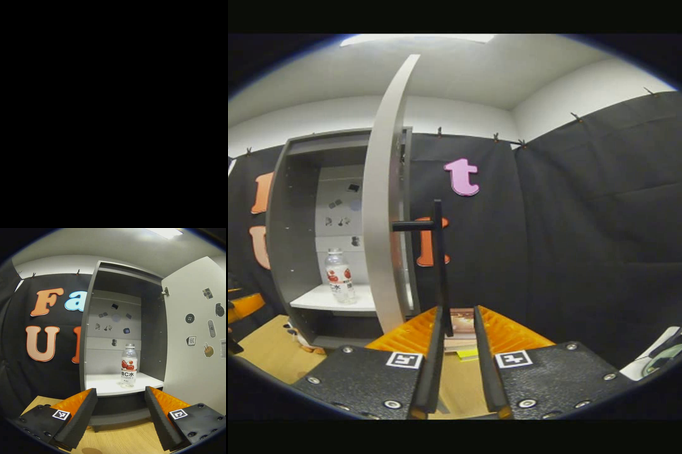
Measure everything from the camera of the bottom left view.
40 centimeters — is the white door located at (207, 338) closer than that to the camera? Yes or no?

Yes

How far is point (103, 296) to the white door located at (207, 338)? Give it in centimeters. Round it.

65 centimeters

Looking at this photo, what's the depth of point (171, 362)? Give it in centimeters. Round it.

37 centimeters

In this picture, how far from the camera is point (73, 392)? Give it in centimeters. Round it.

70 centimeters

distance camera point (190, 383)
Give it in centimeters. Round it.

25 centimeters

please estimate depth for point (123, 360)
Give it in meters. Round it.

0.39 meters

